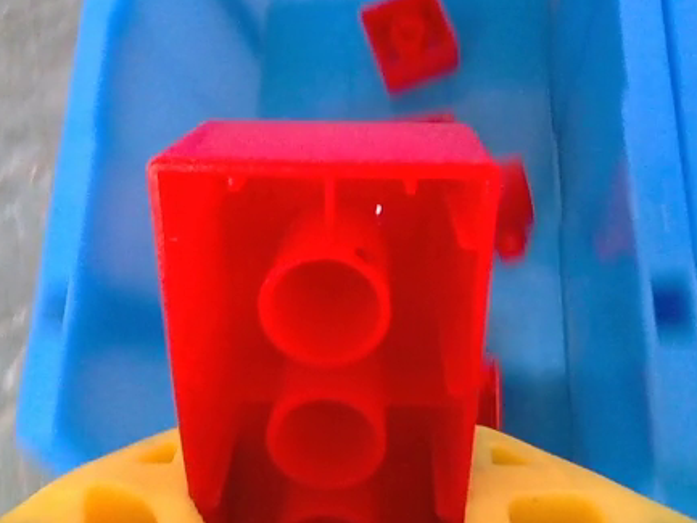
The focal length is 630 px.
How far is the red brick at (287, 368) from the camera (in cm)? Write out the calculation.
True span ≈ 3.0 cm
Edge pixels: (171, 368), (480, 368)
Apparent span = 480 - 171 = 309 px
Depth = focal length · true span / apparent span = 630 · 3.0 / 309 = 6.1 cm
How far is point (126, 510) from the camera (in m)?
0.067
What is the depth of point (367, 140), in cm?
6.4
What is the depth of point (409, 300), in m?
0.063
